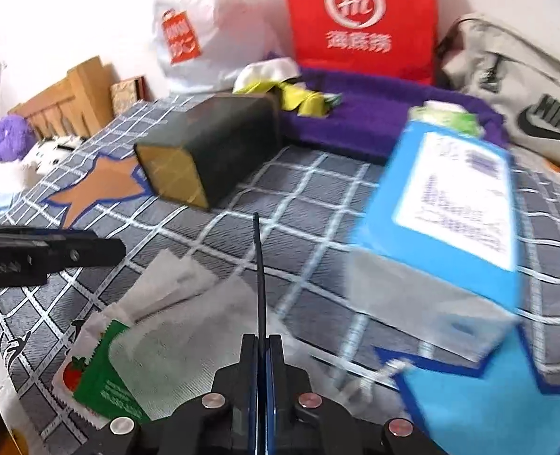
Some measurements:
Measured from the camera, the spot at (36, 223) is 0.271 meters away.
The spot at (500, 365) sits 0.118 meters from the camera.
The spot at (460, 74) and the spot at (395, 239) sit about 0.390 meters from each other.
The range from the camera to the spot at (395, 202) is 0.140 meters.
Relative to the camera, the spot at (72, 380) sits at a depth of 0.119 meters.
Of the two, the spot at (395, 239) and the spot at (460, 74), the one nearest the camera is the spot at (395, 239).
